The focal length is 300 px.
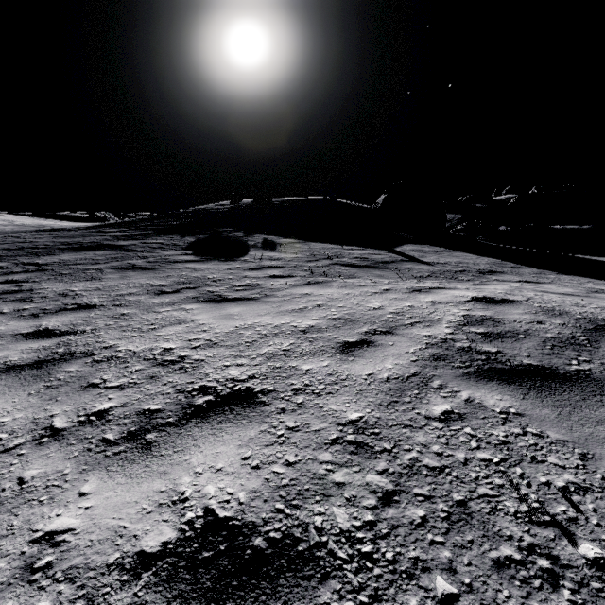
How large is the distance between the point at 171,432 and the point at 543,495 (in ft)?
6.44

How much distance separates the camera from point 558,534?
4.02 feet

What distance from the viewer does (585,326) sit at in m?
3.18

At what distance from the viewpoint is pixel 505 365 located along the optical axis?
2457 mm

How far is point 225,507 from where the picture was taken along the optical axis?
134 cm

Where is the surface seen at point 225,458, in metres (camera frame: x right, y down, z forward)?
(-0.41, 0.84, 1.62)

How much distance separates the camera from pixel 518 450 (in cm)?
163

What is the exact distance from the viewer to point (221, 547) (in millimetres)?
1184

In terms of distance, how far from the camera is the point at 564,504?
134 cm

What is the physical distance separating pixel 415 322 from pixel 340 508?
2.41m

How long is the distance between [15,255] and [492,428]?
1261cm

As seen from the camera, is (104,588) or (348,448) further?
(348,448)

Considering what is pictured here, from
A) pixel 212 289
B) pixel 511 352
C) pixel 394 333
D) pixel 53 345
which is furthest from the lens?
pixel 212 289

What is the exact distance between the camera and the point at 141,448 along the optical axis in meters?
1.74

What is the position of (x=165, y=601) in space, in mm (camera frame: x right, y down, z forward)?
(-463, 1015, 1026)

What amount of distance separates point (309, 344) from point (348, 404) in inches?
41.0

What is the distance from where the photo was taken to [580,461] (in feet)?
5.12

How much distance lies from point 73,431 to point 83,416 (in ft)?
0.53

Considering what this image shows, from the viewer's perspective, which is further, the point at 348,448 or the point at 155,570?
the point at 348,448

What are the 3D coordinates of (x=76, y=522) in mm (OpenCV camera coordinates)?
(-989, 960, 1321)

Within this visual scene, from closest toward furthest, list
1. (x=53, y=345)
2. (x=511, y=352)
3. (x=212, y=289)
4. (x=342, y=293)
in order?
(x=511, y=352)
(x=53, y=345)
(x=342, y=293)
(x=212, y=289)

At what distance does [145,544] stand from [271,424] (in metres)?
0.82

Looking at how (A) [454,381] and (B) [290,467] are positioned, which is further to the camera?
(A) [454,381]
